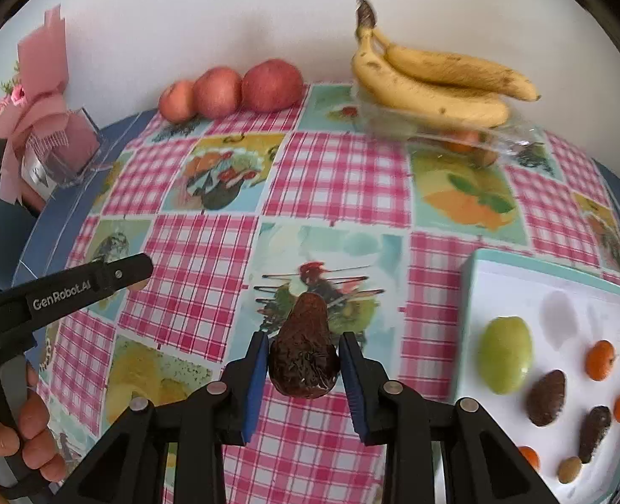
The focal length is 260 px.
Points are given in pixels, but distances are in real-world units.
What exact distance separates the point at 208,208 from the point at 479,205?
25.2cm

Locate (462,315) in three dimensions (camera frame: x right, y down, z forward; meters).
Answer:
(0.100, 0.039, 0.145)

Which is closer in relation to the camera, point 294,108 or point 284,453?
point 284,453

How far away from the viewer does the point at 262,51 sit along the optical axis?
296 millimetres

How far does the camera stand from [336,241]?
0.20 metres

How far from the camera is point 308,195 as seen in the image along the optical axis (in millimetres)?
221

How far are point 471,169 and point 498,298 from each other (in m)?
0.14

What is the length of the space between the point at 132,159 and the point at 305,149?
268 millimetres

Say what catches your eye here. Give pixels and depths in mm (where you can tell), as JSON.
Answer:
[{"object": "dark brown avocado", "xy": [304, 354], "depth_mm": 109}, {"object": "clear holder", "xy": [72, 151]}, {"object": "clear plastic box", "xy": [471, 138]}, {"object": "green fruit", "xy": [504, 354], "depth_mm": 112}]

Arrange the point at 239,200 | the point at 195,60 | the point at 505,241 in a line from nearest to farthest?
the point at 505,241
the point at 239,200
the point at 195,60

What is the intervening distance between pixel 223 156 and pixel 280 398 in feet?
0.80

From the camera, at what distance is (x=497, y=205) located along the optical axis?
19.4cm

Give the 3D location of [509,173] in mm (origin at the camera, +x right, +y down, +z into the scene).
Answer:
(220, -92, 216)

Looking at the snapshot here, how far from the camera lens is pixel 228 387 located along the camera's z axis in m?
0.07

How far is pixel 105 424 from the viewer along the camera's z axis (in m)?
0.15

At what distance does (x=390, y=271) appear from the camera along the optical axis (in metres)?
0.18

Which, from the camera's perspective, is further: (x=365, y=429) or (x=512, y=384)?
(x=512, y=384)

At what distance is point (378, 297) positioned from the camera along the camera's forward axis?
0.584 feet
